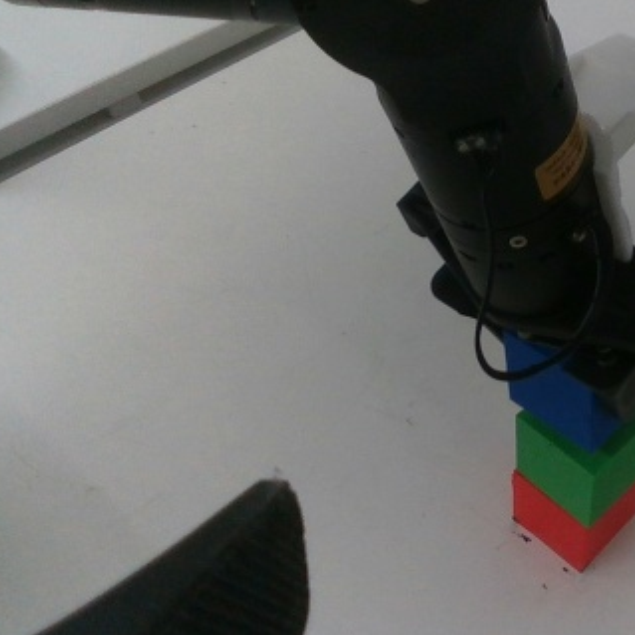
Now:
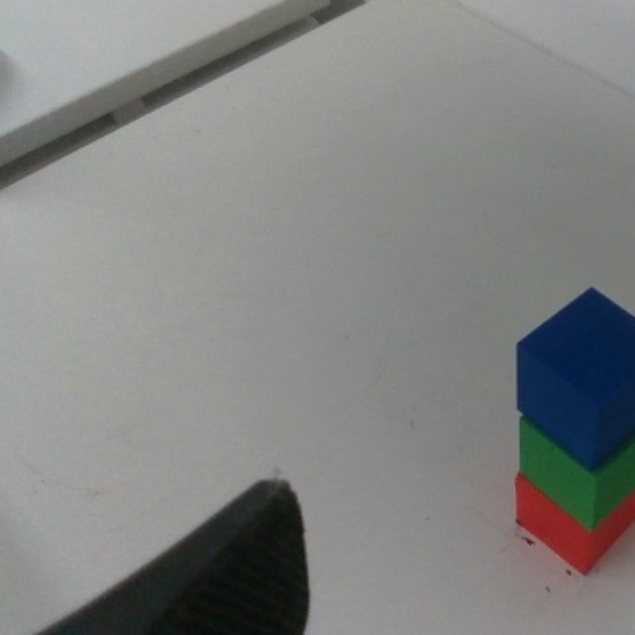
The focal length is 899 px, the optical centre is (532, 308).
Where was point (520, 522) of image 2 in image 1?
[517, 519]
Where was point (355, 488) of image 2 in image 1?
[351, 485]
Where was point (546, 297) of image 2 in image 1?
hidden
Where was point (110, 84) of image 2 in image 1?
[107, 79]
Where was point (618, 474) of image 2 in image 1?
[614, 471]
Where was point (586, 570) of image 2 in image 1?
[582, 567]
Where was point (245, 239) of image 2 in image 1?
[242, 235]
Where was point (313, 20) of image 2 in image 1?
hidden
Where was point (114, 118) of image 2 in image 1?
[110, 113]
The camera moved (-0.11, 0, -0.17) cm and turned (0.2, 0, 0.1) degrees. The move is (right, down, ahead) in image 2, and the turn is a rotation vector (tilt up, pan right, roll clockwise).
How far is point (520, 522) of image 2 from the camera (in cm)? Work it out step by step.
In image 1: (517, 519)
Lens distortion: small
With the camera's turn undone = (517, 519) rotated by (-0.2, 0, -0.1) degrees = (517, 522)
Shift in x = 517 - 520 = -3 px, too small to triangulate
Depth by eye ≈ 49.6 cm
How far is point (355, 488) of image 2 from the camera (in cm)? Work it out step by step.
In image 1: (351, 485)
Lens distortion: small
With the camera's turn undone = (351, 485) rotated by (-0.2, 0, -0.1) degrees = (351, 489)
Shift in x = 351 - 355 = -4 px, too small to triangulate
Depth by eye ≈ 50.9 cm
